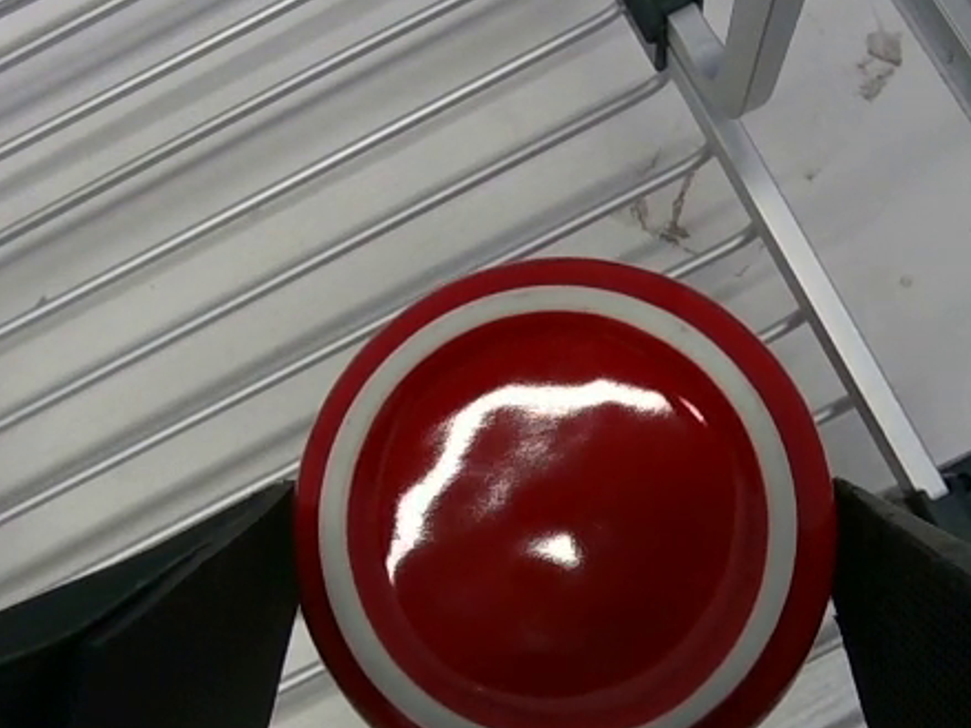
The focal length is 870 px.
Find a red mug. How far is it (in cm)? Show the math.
Pixel: (565, 498)
Opposite edges: (320, 409), (790, 679)
Apparent span = √((790 − 320)² + (679 − 409)²) = 542 px
Physical span ≈ 7.9 cm
Distance from the camera = focal length × physical span / apparent span = 870 × 7.9 / 542 = 12.7 cm
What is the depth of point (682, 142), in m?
0.269
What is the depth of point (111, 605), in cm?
9.2
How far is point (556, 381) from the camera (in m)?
0.129
